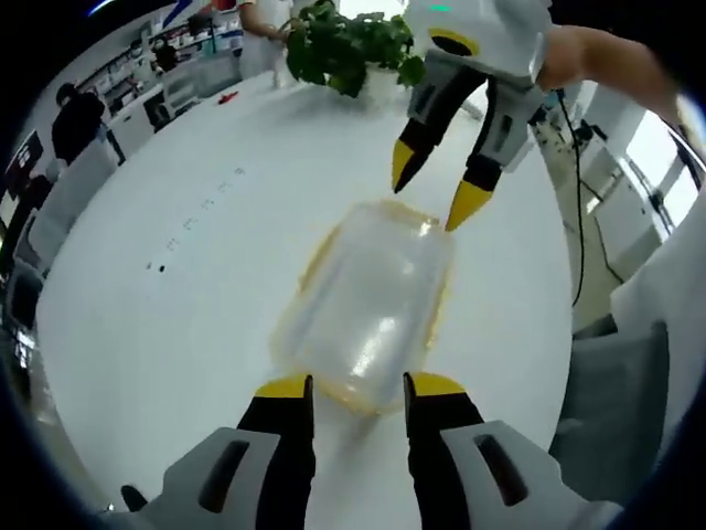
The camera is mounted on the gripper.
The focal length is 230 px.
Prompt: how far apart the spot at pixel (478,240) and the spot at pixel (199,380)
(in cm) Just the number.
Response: 39.3

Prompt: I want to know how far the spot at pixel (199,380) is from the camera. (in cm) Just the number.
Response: 18.7

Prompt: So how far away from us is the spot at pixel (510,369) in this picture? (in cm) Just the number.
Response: 21.3

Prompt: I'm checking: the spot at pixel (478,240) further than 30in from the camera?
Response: no

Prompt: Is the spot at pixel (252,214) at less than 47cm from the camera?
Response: yes

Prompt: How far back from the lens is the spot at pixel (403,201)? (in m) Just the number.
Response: 0.325

